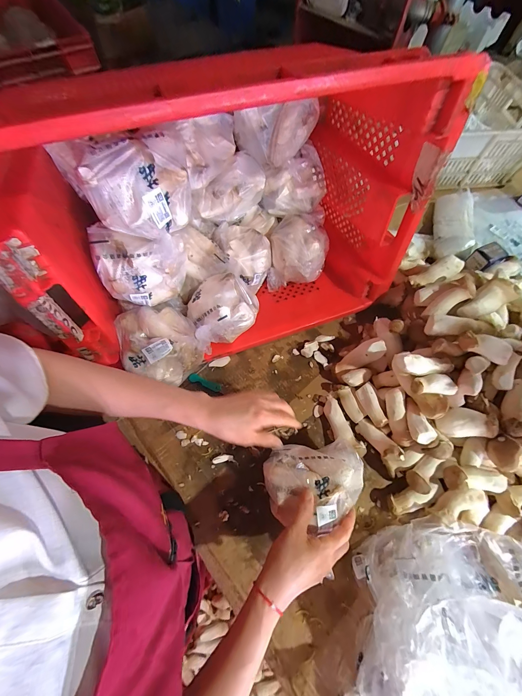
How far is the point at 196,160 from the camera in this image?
460 mm

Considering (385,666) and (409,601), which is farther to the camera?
(409,601)

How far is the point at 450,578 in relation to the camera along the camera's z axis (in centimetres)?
37.5

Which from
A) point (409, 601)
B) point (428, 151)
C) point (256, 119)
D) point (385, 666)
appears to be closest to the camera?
point (385, 666)

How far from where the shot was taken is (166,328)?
1.671 feet

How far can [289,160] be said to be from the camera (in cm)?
53.0

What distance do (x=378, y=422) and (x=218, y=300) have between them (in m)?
0.371

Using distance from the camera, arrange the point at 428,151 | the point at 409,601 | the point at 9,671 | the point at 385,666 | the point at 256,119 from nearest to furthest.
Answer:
the point at 9,671
the point at 385,666
the point at 409,601
the point at 428,151
the point at 256,119

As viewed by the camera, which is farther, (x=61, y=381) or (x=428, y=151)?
(x=428, y=151)

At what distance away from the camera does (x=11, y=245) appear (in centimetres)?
30.7

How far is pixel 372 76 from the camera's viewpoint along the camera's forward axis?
0.292 metres

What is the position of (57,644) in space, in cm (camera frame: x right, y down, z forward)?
(-12.3, 17.9, 16.7)

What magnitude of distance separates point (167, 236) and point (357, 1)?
1955 mm

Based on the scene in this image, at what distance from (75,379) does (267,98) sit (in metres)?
0.377

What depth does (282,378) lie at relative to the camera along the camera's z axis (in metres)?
0.595

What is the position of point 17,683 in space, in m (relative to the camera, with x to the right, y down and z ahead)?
(-0.135, 0.186, 0.153)

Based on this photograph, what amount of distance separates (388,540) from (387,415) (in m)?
0.201

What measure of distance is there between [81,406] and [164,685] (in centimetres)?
28.1

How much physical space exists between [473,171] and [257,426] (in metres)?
1.015

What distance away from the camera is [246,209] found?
1.948 feet

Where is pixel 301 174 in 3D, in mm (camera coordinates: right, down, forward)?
(83, -351, 559)

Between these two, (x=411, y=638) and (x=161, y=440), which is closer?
(x=411, y=638)

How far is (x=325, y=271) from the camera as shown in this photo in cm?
68.3
